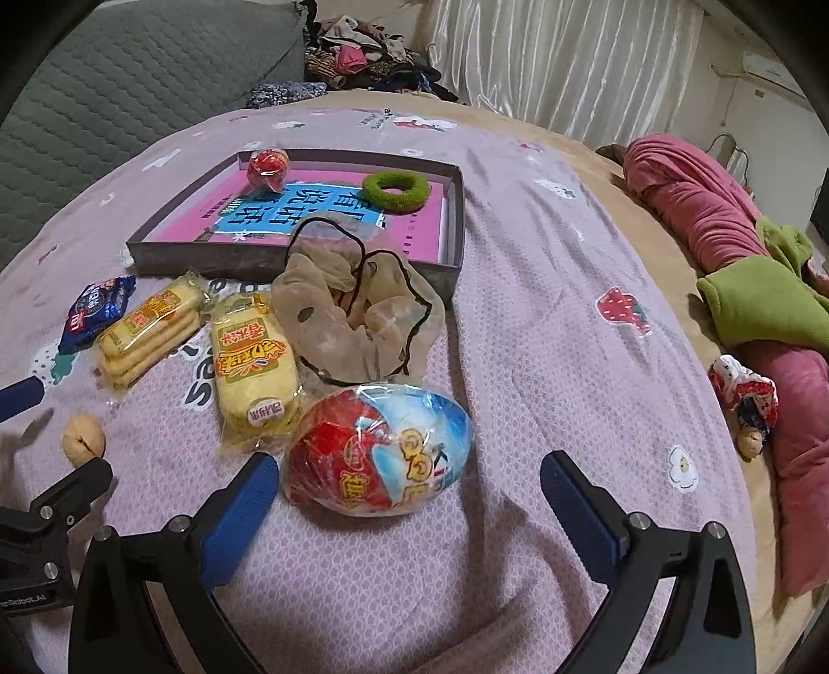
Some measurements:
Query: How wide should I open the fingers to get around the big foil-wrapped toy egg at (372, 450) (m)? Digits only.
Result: 0.06
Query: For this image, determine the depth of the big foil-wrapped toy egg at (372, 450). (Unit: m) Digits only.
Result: 0.10
